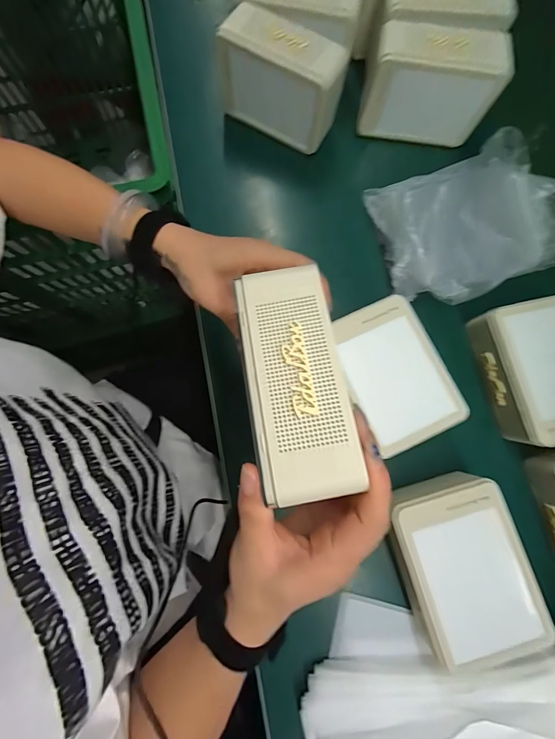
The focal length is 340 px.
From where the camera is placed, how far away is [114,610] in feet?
0.69

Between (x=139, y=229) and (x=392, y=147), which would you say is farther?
(x=392, y=147)

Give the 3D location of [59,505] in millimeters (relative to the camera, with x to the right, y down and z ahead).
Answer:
(-136, 82, 219)

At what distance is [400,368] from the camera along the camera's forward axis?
1.149 ft

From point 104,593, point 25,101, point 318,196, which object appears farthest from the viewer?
point 25,101

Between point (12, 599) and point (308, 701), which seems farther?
point (308, 701)

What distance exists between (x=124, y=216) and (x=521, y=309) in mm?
395

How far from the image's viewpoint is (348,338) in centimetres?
35.1

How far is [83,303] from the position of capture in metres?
0.61

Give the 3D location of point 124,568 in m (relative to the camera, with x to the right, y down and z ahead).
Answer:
(-0.099, 0.126, 0.234)

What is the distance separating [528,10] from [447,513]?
0.97 metres

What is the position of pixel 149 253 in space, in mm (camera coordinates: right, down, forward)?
(-117, -109, 302)

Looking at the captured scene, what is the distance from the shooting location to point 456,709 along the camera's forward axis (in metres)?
0.34

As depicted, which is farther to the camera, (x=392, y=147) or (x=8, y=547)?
(x=392, y=147)

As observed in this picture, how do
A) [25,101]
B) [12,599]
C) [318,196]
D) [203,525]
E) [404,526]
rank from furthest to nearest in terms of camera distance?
[25,101]
[318,196]
[203,525]
[404,526]
[12,599]

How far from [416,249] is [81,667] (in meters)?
0.41

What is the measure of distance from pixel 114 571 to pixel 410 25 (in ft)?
1.82

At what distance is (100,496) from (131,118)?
2.725 ft

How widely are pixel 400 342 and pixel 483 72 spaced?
29.1 centimetres

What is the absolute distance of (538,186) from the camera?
0.37m

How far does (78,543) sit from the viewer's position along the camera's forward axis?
0.711 ft

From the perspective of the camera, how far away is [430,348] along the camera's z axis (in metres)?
0.35

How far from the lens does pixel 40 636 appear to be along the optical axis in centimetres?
17.8
